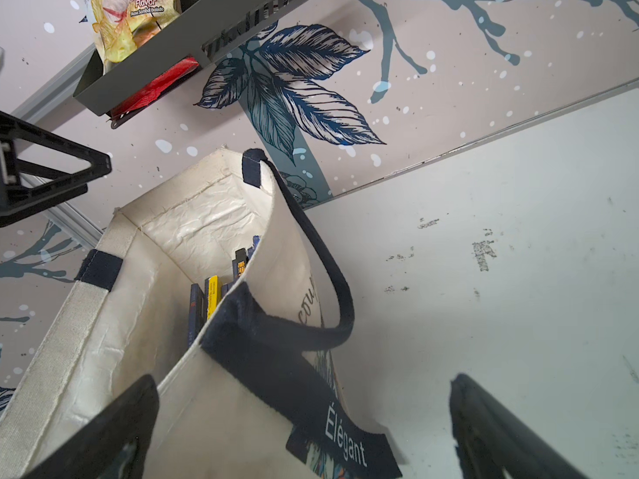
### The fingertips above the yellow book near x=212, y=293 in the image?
Nope.

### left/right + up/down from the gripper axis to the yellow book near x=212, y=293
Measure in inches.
It's 4.5 in left and 5.7 in down.

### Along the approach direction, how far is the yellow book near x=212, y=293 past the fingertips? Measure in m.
Close to 0.220 m.

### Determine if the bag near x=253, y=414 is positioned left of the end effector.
yep

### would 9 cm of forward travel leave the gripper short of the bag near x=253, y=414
nope

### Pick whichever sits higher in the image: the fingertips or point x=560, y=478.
In the image, the fingertips appear higher than point x=560, y=478.

